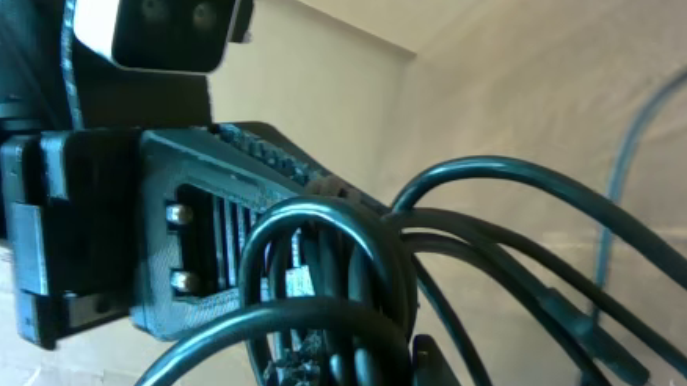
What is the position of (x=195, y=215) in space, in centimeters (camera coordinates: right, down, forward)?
(-4.5, 0.7, 16.1)

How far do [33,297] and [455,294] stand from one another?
1.497 feet

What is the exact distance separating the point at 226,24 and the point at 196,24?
1.2cm

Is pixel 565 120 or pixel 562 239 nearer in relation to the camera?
pixel 562 239

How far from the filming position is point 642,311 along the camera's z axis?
0.311 metres

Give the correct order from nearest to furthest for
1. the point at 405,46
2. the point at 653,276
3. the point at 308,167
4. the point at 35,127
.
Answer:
the point at 308,167 → the point at 35,127 → the point at 653,276 → the point at 405,46

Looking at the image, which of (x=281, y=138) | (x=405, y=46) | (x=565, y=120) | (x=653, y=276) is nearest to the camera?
(x=281, y=138)

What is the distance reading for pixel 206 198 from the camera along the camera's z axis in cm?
16.0

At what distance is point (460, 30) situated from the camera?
2.556ft

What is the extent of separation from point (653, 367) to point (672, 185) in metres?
0.115

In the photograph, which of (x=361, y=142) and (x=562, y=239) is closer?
(x=562, y=239)

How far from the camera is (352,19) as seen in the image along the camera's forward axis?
0.918m

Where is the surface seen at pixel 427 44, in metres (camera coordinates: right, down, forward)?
(0.156, -0.274, 0.920)

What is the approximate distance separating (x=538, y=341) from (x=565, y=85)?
23.6 cm

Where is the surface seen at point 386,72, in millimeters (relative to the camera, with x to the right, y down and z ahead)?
(90, -247, 1033)

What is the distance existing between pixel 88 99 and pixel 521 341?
0.375 meters

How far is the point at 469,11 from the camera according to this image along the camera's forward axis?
2.489ft

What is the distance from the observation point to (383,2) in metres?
0.827

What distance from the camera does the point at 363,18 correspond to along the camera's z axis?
35.40 inches

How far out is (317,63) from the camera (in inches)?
39.54

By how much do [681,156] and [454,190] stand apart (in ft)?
1.070

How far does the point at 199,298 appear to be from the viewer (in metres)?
0.162
